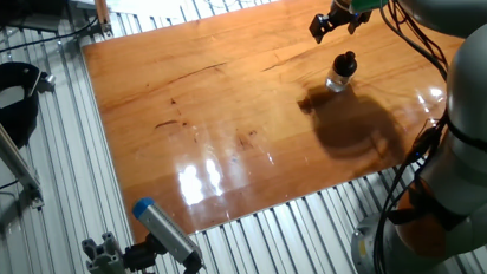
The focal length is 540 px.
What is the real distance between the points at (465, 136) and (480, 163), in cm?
5.6
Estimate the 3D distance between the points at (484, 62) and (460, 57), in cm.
3.8
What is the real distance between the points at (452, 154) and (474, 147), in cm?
6.2
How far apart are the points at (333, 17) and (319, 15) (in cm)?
3.3
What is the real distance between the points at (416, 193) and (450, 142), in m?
0.13
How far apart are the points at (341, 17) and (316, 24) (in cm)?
6.4
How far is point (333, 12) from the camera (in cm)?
122.0
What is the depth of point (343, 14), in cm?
120.1
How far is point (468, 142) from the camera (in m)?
0.81
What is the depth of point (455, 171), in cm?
87.2
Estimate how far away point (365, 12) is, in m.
1.27
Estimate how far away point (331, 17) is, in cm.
123.3
